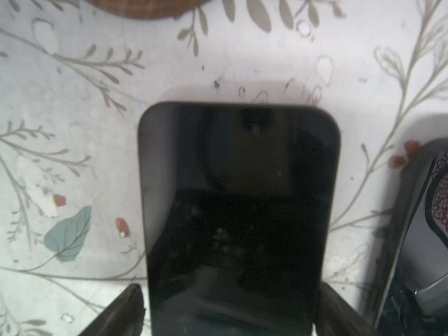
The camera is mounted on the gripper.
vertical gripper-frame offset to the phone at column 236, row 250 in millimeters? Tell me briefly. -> 24 millimetres up relative to the gripper axis.
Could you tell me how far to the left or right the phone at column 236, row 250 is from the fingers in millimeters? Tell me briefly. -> Roughly 3 millimetres right.
